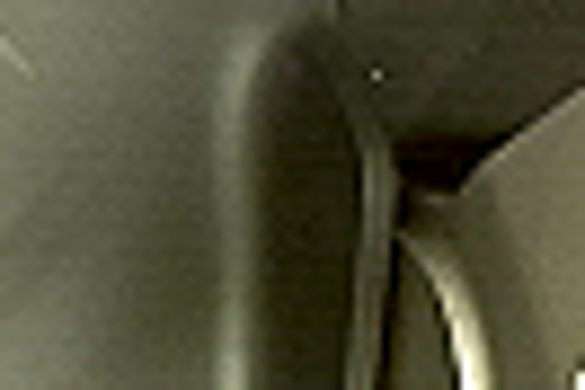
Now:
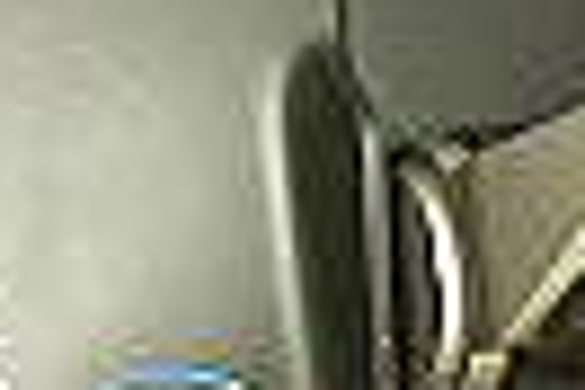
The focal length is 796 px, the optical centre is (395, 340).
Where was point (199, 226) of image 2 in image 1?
[108, 273]
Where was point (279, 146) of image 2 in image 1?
[238, 164]
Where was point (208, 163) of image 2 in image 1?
[129, 182]
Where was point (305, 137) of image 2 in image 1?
[279, 161]
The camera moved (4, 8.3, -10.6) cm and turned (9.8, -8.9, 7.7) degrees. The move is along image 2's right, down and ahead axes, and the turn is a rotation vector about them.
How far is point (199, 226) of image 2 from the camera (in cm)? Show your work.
Same point in image 1: (108, 273)
Lens distortion: small
With the camera's turn undone = (108, 273) rotated by (-9.8, 8.9, -7.7) degrees = (243, 439)
Parallax in y = 439 - 226 = 213 px
Pixels from centre = 439 - 340 = 99 px
Depth = (focal length * move down - pixels from centre * move ahead) / parallax = (796 * 8.3 - 99 * (-10.6)) / 213 = (6606.8 - (-1049.4)) / 213 = 7656.2 / 213 = 35.9 cm
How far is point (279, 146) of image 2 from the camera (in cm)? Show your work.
Same point in image 1: (238, 164)
Lens distortion: small
With the camera's turn undone = (238, 164) rotated by (-9.8, 8.9, -7.7) degrees = (353, 318)
Parallax in y = 318 - 146 = 172 px
Pixels from centre = 318 - 340 = -22 px
Depth = (focal length * move down - pixels from centre * move ahead) / parallax = (796 * 8.3 - (-22) * (-10.6)) / 172 = (6606.8 - 233.2) / 172 = 6373.6 / 172 = 37.1 cm
